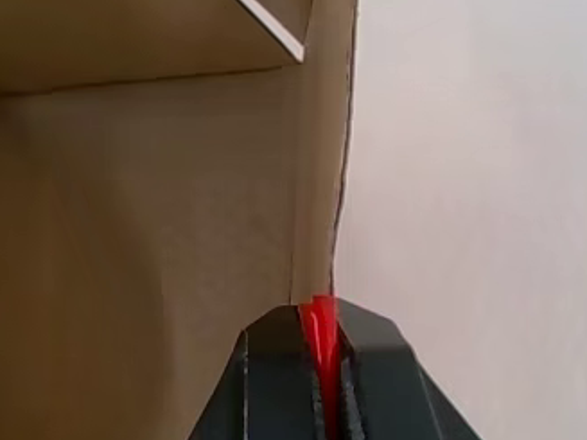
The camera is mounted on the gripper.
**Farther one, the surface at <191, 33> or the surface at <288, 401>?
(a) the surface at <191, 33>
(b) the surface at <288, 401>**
a

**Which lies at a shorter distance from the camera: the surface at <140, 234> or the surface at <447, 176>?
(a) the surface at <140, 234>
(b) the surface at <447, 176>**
a

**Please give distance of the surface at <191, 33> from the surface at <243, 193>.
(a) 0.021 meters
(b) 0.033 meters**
b

